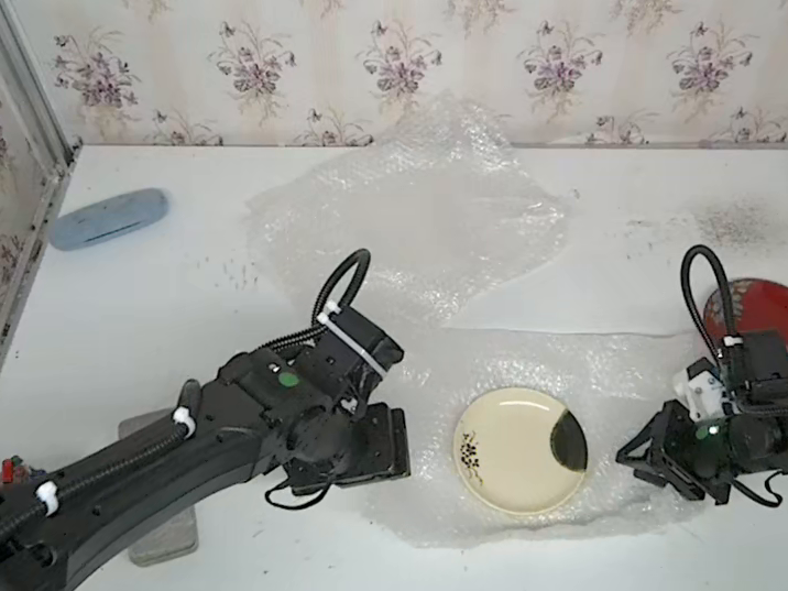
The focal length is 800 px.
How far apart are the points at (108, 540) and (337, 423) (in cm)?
19.8
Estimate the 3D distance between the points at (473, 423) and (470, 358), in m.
0.079
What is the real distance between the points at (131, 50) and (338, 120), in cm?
30.8
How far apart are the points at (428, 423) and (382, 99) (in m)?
0.507
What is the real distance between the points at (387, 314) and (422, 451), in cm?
19.2
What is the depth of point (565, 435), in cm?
90.8
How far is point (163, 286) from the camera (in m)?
1.082
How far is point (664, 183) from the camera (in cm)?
120.6
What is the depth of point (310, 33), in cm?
111.5
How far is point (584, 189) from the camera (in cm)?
117.9
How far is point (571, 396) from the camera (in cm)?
95.6
